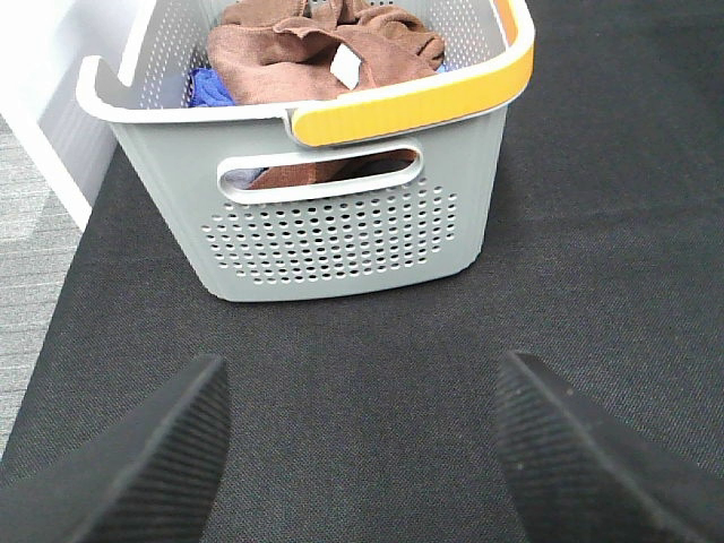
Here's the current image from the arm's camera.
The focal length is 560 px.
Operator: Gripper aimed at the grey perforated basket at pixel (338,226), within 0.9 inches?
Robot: no
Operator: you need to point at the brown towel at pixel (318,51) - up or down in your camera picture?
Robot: up
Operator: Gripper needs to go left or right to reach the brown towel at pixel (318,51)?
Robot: left
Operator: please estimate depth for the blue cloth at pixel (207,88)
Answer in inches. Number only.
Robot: 19.9
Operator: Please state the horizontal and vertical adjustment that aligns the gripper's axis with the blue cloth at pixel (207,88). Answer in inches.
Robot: 5.2 to the left; 1.0 up
